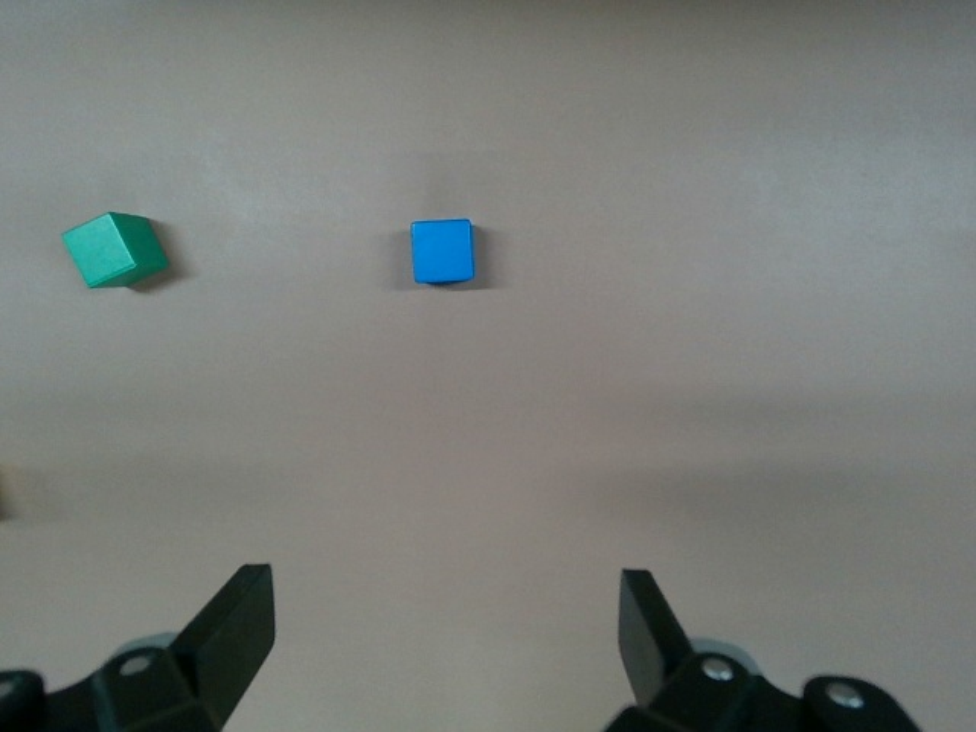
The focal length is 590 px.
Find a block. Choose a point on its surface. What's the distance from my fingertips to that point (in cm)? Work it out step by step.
Where the fingertips would meet: pixel (453, 583), depth ≈ 16.4 cm
Block: pixel (116, 252), depth ≈ 49.2 cm
Ahead = object depth - fingertip depth = 49.2 - 16.4 = 32.8 cm
Right of the fingertips ≈ -30.5 cm
Down from the fingertips ≈ -15.7 cm
Total distance = √(ahead² + right² + down²) = √(32.8² + (-30.5)² + (-15.7)²) = 47.5 cm
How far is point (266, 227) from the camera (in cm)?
53.5
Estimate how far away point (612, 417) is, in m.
0.554
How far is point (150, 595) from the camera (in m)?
0.598
